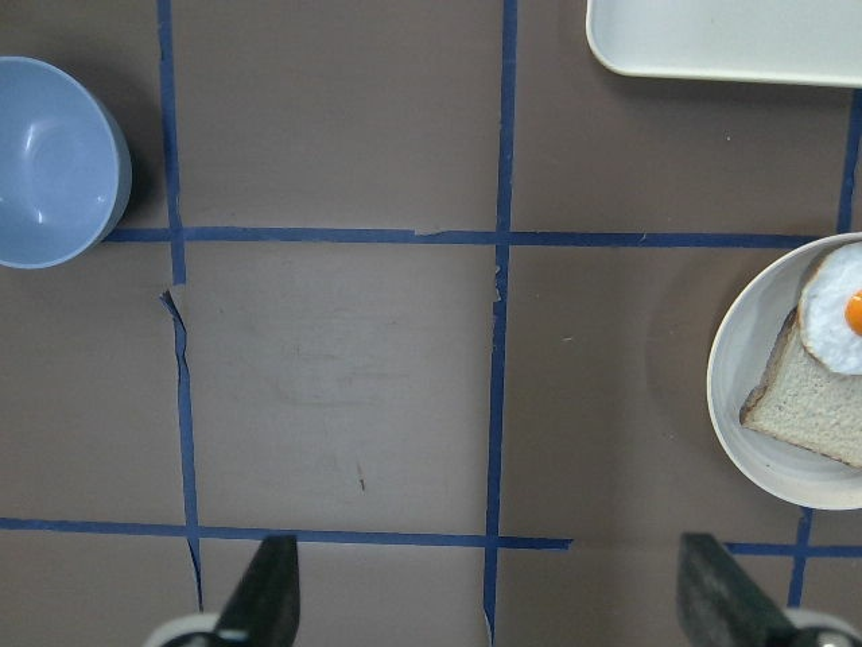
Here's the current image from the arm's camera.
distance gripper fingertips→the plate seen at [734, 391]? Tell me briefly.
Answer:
Around 36.3 centimeters to the plate seen at [734, 391].
